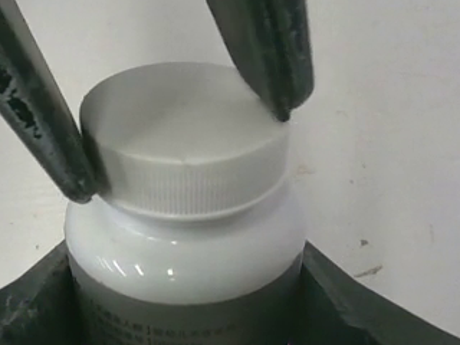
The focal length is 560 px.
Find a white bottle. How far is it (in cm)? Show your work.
Position in the image: (184, 252)
Edges: (78, 283), (303, 243)
Span in the image = sqrt((303 - 78)^2 + (283 - 243)^2) = 229 px
Real span: about 4.4 cm
Distance = focal length * real span / span in the image = 560 * 4.4 / 229 = 10.8 cm
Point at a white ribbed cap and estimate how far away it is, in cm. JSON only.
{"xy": [184, 143], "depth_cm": 9.3}
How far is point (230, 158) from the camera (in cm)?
9.0
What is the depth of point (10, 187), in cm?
35.1
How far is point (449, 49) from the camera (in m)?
0.333
